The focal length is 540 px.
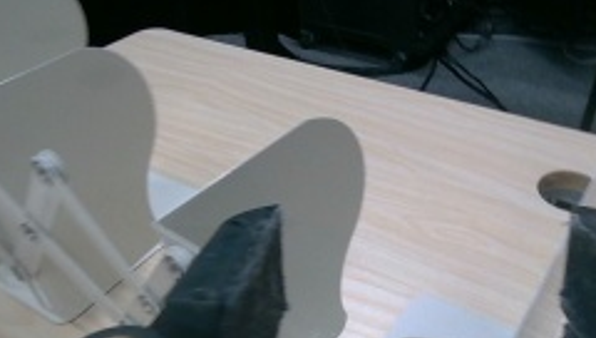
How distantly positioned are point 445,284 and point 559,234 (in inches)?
3.65

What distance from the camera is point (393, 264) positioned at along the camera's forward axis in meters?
0.34

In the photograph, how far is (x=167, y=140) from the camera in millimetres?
500

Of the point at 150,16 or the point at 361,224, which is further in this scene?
the point at 150,16

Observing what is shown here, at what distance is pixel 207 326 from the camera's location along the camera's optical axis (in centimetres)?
7.1

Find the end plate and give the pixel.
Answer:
(547,321)

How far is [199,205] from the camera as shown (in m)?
0.18

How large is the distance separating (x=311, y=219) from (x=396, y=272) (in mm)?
139

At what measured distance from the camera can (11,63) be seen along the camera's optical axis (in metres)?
0.38

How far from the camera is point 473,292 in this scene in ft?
1.04

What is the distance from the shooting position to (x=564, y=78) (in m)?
1.73

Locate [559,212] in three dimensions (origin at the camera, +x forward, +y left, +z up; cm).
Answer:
(36.3, -18.7, -3.1)

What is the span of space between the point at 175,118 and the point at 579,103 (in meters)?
1.47

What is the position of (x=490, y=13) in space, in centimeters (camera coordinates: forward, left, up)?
(213.2, -77.7, 62.7)

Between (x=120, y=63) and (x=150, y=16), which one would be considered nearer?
(x=120, y=63)

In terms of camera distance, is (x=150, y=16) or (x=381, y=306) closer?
(x=381, y=306)

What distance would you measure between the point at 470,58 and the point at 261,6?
0.76 meters

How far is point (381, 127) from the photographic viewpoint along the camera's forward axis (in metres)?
0.48
